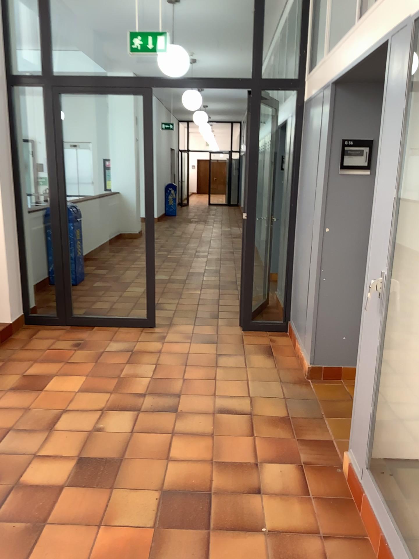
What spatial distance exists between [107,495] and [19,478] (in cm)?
50

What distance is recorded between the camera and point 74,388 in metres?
3.36

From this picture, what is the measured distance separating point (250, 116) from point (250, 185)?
64 centimetres

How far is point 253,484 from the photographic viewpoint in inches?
93.5

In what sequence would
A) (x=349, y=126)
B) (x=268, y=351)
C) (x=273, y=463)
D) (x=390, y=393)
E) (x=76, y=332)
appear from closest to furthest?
(x=390, y=393)
(x=273, y=463)
(x=349, y=126)
(x=268, y=351)
(x=76, y=332)

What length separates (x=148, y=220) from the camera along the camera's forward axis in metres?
4.33

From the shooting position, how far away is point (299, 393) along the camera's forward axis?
3.37 metres

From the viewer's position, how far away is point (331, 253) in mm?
3451

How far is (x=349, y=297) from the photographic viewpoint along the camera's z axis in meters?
3.52

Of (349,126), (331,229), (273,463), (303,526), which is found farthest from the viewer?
(331,229)

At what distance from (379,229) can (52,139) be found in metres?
3.36

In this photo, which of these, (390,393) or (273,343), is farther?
(273,343)

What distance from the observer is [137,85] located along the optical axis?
416 centimetres

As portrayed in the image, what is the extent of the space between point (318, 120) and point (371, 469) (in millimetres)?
2408

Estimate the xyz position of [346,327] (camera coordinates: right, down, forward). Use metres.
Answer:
(1.07, 0.42, 3.58)

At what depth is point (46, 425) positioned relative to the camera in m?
2.88

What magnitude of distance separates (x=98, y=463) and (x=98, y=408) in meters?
0.60

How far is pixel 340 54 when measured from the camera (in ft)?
8.89

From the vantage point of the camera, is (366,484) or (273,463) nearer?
(366,484)

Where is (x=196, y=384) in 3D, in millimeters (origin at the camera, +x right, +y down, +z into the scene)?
(-92, 832, 3479)

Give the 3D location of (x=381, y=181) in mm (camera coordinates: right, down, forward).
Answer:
(767, -408, 2053)

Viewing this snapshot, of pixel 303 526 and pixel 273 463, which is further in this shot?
pixel 273 463

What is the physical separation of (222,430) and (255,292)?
2153mm
